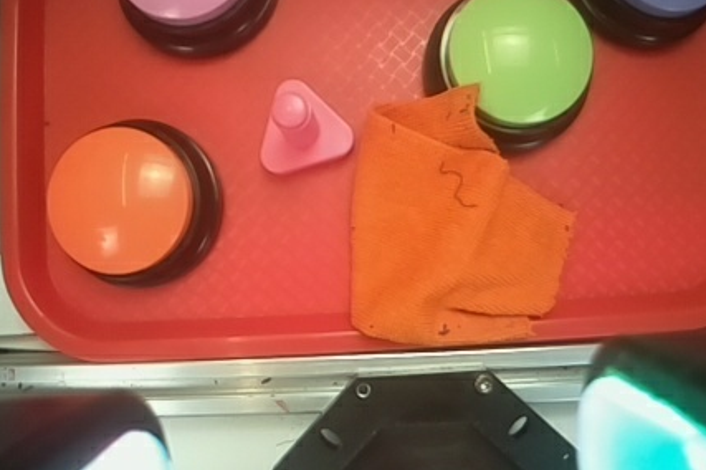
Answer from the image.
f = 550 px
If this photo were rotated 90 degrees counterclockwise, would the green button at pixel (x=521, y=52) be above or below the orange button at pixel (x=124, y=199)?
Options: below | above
above

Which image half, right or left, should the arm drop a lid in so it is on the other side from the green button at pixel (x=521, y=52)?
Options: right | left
left

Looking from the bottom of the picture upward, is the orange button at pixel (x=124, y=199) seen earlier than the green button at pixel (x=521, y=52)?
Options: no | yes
yes

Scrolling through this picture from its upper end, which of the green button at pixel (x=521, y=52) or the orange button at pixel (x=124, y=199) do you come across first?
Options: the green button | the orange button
the green button

